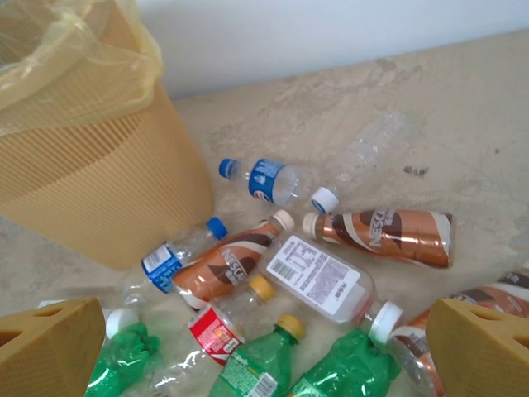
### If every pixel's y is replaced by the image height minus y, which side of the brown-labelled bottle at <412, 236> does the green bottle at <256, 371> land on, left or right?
left

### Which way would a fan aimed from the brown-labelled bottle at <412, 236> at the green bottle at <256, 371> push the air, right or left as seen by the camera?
left

